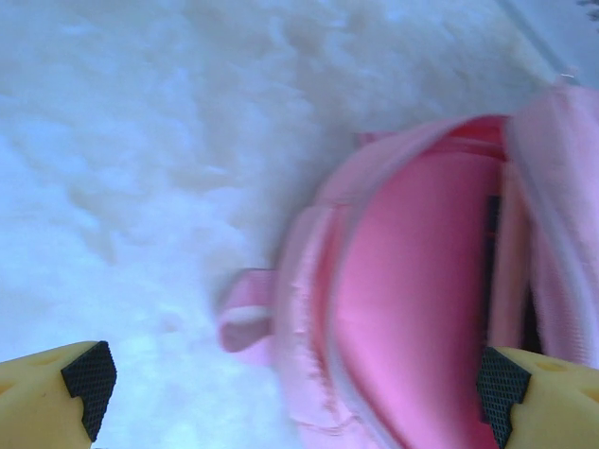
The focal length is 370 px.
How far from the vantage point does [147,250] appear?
0.23 m

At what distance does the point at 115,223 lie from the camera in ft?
0.74

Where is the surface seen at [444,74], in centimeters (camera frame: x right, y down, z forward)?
(14.1, -14.6, 36.4)

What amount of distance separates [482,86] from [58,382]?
43.2 cm

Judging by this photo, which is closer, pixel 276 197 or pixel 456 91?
pixel 276 197

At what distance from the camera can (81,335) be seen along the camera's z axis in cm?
21.3

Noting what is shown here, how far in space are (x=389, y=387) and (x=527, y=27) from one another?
457mm

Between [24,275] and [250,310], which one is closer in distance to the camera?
[24,275]

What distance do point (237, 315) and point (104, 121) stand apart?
14.8cm

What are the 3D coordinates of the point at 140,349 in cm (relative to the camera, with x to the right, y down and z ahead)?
(-9.8, 7.7, 22.6)

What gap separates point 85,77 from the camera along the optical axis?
0.22 metres

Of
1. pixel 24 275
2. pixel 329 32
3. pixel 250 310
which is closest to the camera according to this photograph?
pixel 24 275

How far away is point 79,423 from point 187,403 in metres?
0.17

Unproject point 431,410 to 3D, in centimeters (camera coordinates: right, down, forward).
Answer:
(8.2, 11.5, 22.7)

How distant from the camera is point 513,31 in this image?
16.54 inches

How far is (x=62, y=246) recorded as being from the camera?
0.21 m

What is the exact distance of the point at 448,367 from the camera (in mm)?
234

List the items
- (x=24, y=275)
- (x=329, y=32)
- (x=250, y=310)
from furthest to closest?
(x=329, y=32)
(x=250, y=310)
(x=24, y=275)

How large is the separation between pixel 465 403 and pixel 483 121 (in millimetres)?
188

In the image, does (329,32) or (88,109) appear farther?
(329,32)

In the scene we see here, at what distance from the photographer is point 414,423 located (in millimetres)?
223

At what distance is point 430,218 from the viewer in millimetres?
247

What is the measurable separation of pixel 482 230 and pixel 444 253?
3.4cm
